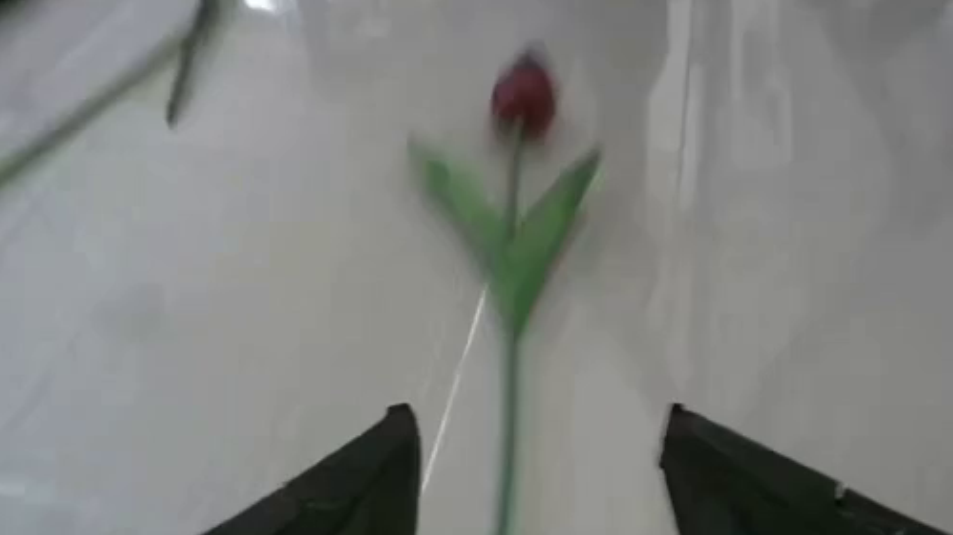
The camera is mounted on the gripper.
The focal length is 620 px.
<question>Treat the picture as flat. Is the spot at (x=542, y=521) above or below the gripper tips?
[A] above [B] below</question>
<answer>B</answer>
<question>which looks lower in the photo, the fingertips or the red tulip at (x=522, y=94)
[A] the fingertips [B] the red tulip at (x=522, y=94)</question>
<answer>A</answer>
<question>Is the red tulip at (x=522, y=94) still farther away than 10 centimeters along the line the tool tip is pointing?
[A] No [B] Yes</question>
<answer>B</answer>
